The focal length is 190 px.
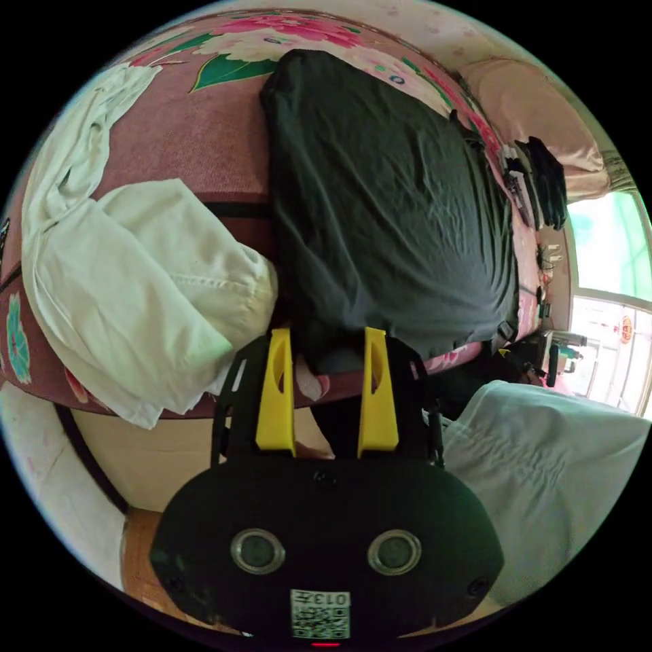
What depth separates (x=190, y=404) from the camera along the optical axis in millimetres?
107

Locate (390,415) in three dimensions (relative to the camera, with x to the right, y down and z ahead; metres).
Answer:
(0.024, 0.034, 0.070)

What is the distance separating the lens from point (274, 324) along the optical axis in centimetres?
15.2

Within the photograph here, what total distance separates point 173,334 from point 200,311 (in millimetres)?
24

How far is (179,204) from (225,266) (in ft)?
0.195

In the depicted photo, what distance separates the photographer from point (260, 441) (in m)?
0.062

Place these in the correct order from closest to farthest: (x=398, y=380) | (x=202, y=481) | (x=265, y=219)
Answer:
1. (x=202, y=481)
2. (x=398, y=380)
3. (x=265, y=219)

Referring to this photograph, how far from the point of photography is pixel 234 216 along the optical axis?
12.7 cm

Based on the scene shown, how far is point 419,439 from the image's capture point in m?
0.062

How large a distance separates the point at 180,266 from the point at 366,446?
140 millimetres

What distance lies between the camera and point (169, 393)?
0.311 feet

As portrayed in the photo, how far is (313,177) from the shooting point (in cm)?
13.4

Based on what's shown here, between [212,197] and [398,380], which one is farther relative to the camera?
[212,197]

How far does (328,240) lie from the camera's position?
0.476 feet

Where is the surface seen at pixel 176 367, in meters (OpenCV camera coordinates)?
(-0.094, 0.022, 0.094)

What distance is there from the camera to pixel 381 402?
76 millimetres

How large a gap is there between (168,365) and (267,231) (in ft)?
0.401

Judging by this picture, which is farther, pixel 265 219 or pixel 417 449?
pixel 265 219

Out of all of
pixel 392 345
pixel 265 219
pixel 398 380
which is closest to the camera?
pixel 398 380

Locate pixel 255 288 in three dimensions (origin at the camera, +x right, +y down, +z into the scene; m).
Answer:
(-0.050, -0.029, 0.122)

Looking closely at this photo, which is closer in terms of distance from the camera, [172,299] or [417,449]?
[417,449]

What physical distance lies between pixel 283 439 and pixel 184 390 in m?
0.086

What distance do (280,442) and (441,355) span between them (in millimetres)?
259
